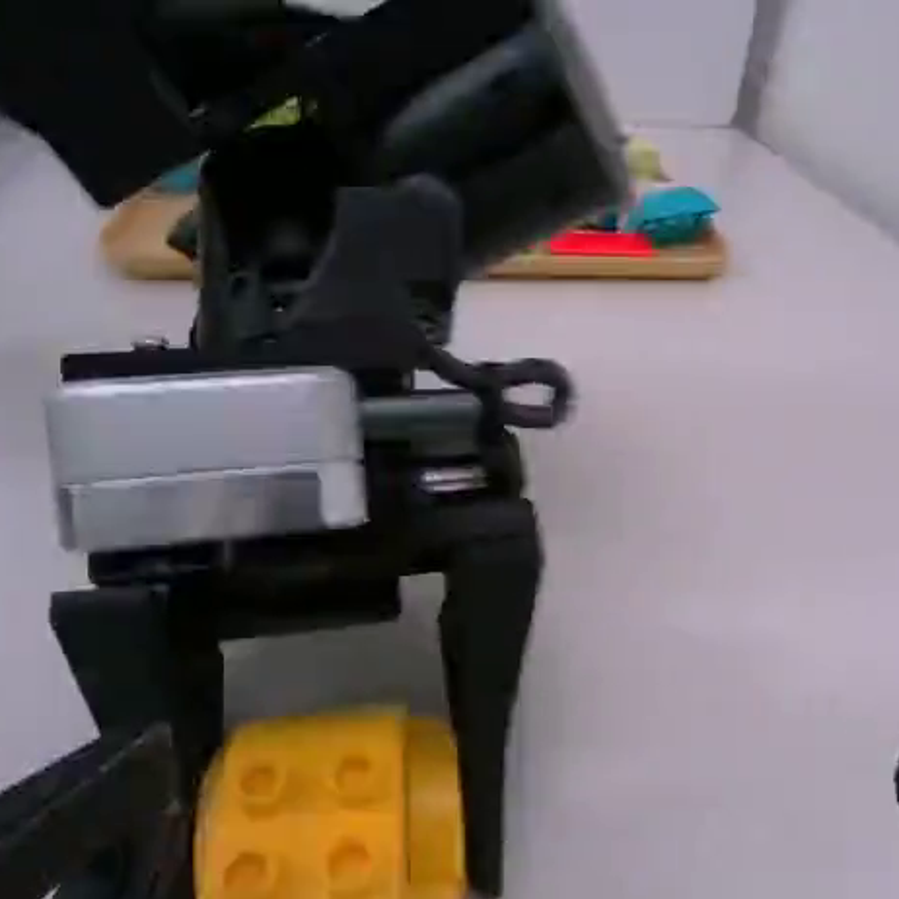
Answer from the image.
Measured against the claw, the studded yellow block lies left.
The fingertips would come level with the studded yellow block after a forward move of 32 mm.
